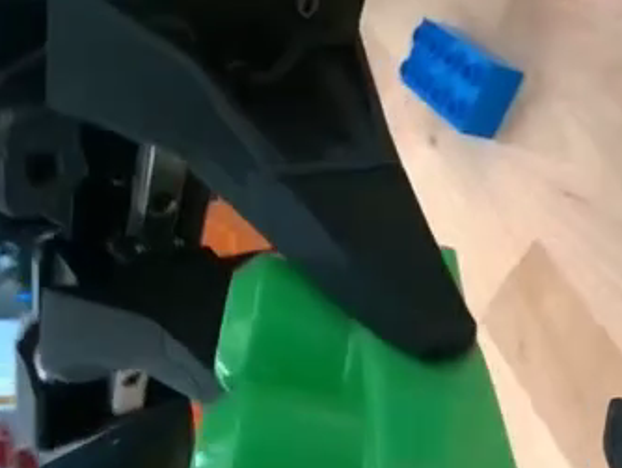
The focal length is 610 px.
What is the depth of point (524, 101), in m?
0.258
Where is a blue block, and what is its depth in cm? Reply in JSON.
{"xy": [466, 82], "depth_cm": 26.6}
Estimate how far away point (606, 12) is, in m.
0.222
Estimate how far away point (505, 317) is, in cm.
26.7
